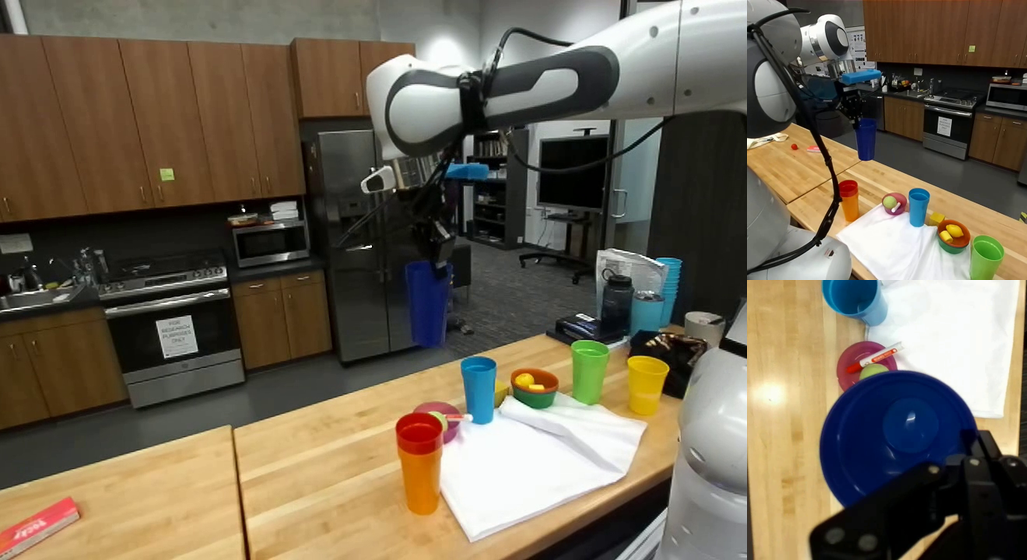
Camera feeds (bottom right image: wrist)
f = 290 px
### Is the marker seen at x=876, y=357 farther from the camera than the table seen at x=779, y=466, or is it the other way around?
The table

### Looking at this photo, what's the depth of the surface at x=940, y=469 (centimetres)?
11.6 centimetres

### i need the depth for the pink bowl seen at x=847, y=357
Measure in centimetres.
57.2 centimetres

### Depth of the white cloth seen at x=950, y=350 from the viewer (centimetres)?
58.3 centimetres

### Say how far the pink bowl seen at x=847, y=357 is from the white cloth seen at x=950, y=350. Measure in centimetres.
20.9 centimetres

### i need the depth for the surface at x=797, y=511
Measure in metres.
0.677 metres

